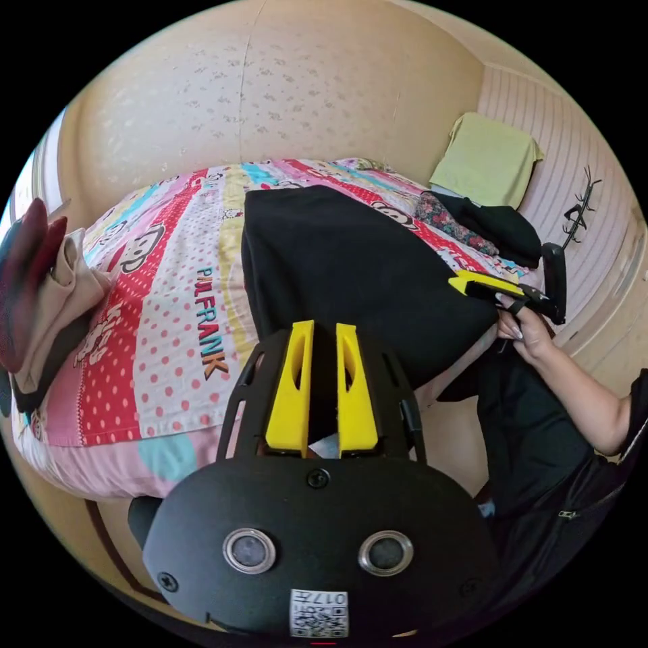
Q: Between pixel (197,272) and pixel (277,431), which is nearer the lens?
A: Pretty sure it's pixel (277,431).
Q: Quick sanity check: pixel (336,482) more than 30 mm out from the camera?
A: Yes.
Q: What is the depth value of pixel (216,209)? No need to be exact.
A: 407 mm or so.
Q: Pixel (210,364) is how far from the camera? No need to be exact.
A: Roughly 162 mm.
